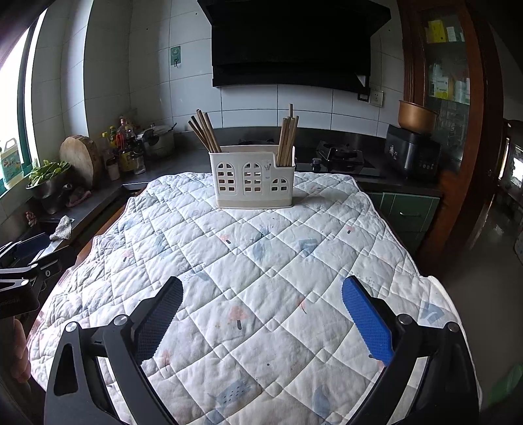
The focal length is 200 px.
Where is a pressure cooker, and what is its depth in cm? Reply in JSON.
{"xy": [157, 139], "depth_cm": 92.9}
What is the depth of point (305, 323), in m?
0.246
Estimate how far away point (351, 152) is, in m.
0.886
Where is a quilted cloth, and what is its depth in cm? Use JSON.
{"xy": [262, 341], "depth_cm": 22.6}
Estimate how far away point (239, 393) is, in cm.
16.6
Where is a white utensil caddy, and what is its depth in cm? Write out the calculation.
Pixel: (247, 177)
Endpoints: (213, 177), (293, 177)
Size in pixels = 293 - 213 = 80 px
True size ≈ 18.9 cm
Depth = focal length × true size / size in pixels = 200 × 18.9 / 80 = 47.2 cm
